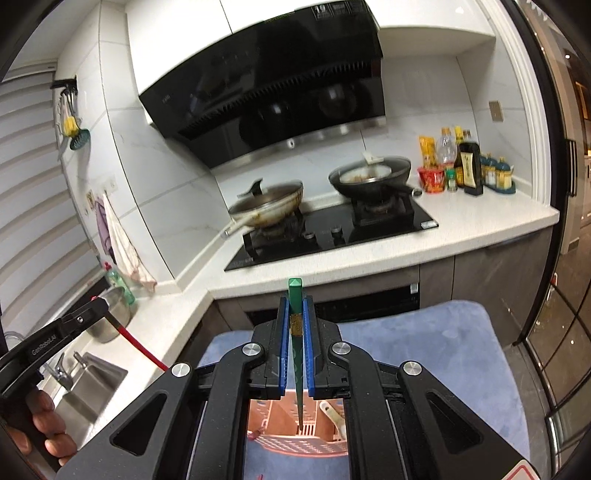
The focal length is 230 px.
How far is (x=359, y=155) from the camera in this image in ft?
3.296

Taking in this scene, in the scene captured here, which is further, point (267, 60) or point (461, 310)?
point (267, 60)

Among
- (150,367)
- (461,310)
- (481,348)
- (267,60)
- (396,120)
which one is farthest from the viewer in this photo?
(396,120)

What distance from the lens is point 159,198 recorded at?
0.751m

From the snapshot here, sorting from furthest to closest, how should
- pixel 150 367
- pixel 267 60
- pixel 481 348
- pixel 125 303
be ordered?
pixel 125 303, pixel 267 60, pixel 150 367, pixel 481 348

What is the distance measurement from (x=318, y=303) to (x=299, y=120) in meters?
0.735

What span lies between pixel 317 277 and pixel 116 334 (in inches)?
30.29

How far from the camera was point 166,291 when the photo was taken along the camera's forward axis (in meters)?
0.785

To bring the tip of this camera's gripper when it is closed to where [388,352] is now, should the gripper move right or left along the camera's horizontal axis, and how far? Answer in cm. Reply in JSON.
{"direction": "right", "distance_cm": 17.7}

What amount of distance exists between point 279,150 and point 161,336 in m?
0.903

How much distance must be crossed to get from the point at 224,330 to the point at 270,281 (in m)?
0.292

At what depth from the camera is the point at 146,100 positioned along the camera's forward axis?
614 mm

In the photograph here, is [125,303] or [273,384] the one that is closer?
[273,384]

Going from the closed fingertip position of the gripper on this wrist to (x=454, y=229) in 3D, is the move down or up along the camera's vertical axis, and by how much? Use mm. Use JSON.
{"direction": "up", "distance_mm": 92}

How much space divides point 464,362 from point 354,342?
0.238 meters

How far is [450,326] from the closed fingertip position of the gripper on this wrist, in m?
0.420

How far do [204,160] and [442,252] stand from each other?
107.6 centimetres

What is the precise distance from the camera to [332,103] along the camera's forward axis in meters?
0.794

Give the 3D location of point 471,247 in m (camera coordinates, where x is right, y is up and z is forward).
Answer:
(0.506, 0.002, 0.520)

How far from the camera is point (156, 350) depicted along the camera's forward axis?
0.506m

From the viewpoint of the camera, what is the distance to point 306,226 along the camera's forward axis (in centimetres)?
95.3

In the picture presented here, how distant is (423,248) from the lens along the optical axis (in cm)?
55.8

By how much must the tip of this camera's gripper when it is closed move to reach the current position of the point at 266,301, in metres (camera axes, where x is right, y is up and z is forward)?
(-0.101, -0.138, 0.599)

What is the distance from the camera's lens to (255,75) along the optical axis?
60.0 centimetres

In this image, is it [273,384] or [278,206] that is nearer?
[273,384]

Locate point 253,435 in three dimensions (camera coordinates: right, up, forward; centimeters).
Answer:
(-5.2, -22.2, 20.1)

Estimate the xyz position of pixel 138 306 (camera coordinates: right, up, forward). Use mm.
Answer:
(-677, -248, 784)
